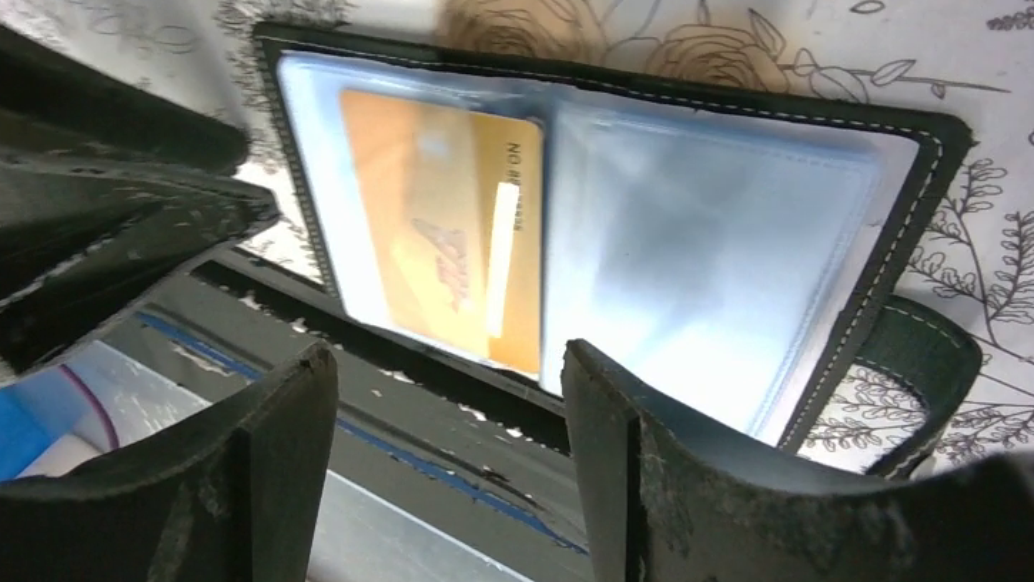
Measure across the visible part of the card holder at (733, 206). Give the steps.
True size ≈ 15.4 cm
Edge pixels: (300, 203), (892, 285)
Size in pixels = √((892 − 300)² + (285 − 203)²) = 598 px
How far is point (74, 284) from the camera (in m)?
0.159
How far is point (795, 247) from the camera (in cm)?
12.8
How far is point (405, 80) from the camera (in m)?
0.143
